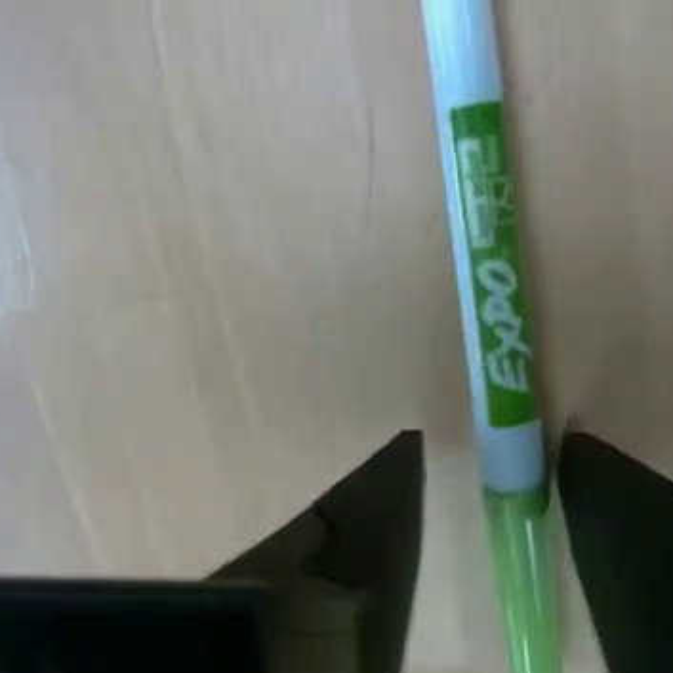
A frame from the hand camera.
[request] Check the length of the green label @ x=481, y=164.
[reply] Around 5.0 centimetres long.
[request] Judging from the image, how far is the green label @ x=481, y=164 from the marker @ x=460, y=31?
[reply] Approximately 1.9 centimetres.
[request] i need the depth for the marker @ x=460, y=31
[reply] The depth is 9.0 centimetres.
